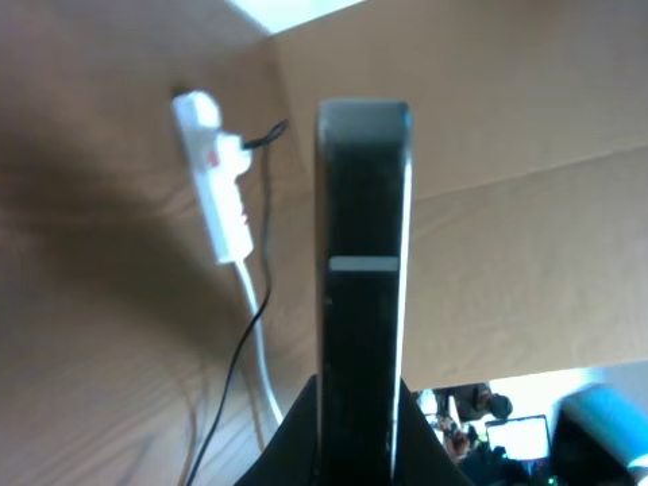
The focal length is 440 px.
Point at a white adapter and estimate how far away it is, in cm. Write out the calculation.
Pixel: (220, 161)
Edges: (200, 92), (247, 255)
Size in pixels = √((247 − 200)² + (255 − 92)²) = 170 px
Physical size ≈ 20.8 cm
Distance from the camera = focal length × physical size / size in pixels = 440 × 20.8 / 170 = 53.8 cm
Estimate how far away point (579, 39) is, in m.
0.809
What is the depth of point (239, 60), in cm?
73.4
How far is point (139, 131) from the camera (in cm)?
44.8
